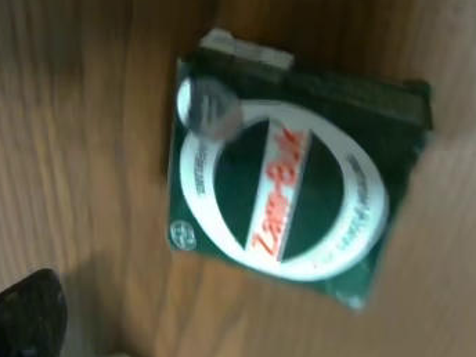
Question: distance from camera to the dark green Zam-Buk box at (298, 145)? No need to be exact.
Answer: 0.11 m.

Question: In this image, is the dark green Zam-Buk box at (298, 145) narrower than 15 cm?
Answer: Yes.

